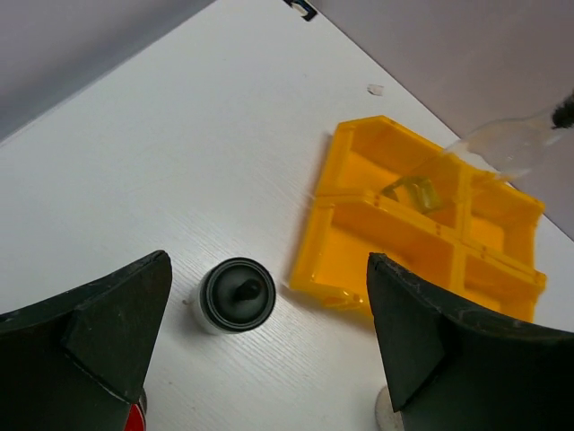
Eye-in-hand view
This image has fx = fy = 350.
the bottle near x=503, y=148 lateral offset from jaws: right: 0.227 m
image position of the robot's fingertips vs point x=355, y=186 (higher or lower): lower
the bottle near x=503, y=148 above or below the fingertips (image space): above
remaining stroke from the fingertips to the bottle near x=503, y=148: 0.195 m
